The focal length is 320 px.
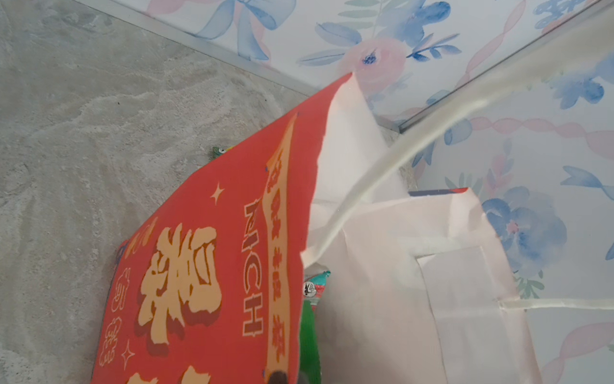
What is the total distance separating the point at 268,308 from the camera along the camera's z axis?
9.1 centimetres

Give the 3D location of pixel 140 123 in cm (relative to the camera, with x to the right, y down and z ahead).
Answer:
(-18.4, -7.0, 35.2)

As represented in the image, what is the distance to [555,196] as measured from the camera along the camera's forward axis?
60.5cm

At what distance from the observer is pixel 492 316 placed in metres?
0.184

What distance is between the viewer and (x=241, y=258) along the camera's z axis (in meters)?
0.109

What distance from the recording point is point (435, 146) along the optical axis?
0.782 metres

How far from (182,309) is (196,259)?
0.77 inches

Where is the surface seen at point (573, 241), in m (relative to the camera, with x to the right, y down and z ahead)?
(0.459, 0.080, 0.578)

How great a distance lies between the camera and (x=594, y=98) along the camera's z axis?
1.916 ft

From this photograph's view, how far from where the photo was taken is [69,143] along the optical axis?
0.974 ft

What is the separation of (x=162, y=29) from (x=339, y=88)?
0.398 meters

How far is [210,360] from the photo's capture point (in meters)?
0.105

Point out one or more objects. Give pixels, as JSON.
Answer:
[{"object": "cord handle", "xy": [477, 97]}]

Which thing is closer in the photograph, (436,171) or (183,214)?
(183,214)

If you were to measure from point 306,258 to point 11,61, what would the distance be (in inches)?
14.15

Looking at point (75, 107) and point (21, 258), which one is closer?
point (21, 258)

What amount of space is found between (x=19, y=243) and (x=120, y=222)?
76 mm

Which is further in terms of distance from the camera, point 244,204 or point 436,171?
point 436,171
